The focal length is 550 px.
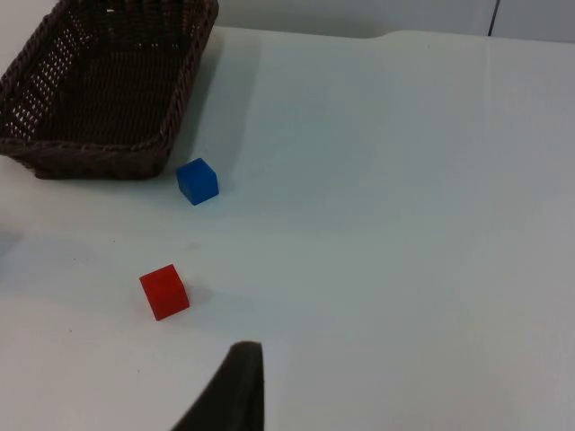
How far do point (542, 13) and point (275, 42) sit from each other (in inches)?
13.09

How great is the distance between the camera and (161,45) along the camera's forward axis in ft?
2.307

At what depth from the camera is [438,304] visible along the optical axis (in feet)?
1.488

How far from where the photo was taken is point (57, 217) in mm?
530

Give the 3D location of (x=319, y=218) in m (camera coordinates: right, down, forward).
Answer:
(0.031, -0.012, 0.519)

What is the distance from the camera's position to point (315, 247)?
0.496 metres

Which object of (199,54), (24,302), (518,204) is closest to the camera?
(24,302)

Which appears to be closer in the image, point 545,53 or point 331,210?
point 331,210

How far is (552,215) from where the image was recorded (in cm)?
51.3

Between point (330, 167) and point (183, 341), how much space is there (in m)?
0.236

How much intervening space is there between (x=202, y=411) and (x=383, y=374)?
35.0cm

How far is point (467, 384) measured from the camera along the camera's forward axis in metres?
0.408

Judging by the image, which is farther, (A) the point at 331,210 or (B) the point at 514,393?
(A) the point at 331,210

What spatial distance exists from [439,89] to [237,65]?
0.813ft

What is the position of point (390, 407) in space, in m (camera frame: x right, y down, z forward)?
(0.075, 0.128, 0.399)

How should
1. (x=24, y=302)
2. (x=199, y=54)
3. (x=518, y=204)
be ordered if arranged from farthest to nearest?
(x=199, y=54)
(x=518, y=204)
(x=24, y=302)

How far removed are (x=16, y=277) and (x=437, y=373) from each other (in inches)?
14.30

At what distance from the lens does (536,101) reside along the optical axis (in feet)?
2.048

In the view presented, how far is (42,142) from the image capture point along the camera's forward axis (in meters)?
0.499

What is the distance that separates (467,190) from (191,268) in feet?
0.904

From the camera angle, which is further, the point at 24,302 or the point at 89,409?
the point at 24,302

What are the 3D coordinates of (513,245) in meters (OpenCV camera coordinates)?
(0.202, 0.013, 0.492)

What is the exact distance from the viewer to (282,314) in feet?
1.481
